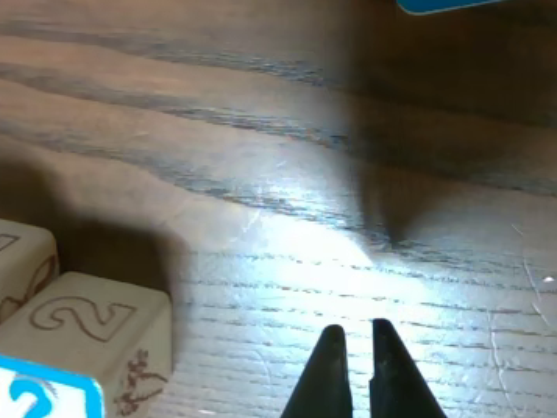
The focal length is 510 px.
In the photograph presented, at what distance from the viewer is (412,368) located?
0.075 m

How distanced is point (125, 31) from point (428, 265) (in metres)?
0.080

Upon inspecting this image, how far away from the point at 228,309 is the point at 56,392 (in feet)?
0.129

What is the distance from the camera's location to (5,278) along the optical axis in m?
0.118

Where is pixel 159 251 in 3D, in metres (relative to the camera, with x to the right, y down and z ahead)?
(-0.028, 0.010, 0.127)

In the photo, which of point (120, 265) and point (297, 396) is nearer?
point (297, 396)

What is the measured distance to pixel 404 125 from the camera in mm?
97

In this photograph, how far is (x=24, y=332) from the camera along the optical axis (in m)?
0.115

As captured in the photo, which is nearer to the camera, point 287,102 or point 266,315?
point 287,102

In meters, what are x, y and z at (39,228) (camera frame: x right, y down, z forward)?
(-0.058, 0.005, 0.133)

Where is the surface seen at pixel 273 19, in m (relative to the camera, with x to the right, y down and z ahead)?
(-0.001, -0.036, 0.096)

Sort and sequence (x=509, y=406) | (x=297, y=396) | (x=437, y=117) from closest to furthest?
(x=297, y=396) → (x=437, y=117) → (x=509, y=406)

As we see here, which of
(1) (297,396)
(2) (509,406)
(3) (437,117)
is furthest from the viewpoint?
(2) (509,406)

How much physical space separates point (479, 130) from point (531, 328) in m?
0.048

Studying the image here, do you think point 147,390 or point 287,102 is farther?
point 147,390

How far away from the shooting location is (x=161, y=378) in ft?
0.438

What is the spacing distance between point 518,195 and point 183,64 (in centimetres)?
7.3

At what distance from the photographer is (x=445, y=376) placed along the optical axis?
120mm

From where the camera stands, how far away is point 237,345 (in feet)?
0.436

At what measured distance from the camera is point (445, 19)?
87 millimetres

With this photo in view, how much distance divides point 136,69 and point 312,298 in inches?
2.52

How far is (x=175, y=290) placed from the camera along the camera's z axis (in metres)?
0.131

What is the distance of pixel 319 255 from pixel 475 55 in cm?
5.4
